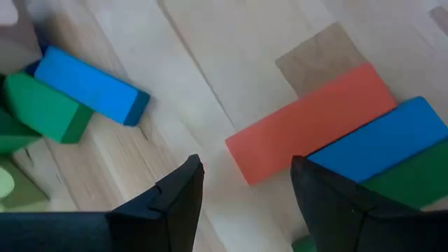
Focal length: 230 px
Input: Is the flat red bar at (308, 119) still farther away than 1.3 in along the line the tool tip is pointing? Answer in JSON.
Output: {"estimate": false}
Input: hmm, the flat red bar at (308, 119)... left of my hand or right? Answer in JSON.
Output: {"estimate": "right"}
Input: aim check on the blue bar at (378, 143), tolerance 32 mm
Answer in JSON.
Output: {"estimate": false}
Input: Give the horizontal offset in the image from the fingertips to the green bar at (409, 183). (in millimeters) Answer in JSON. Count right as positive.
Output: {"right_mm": 84}
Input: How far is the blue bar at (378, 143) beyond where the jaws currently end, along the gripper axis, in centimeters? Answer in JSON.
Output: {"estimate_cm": 1.3}
